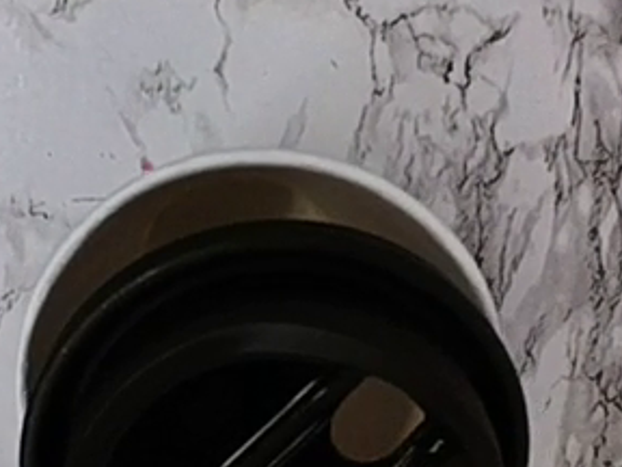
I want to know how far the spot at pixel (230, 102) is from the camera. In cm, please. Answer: 22.5 cm
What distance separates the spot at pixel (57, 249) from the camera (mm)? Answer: 225 mm
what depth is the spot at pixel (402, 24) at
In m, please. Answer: 0.228 m
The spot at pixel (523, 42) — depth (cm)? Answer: 23.4 cm
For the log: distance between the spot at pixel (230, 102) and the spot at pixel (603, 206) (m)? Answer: 0.133 m
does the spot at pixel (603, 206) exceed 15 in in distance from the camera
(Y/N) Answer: N
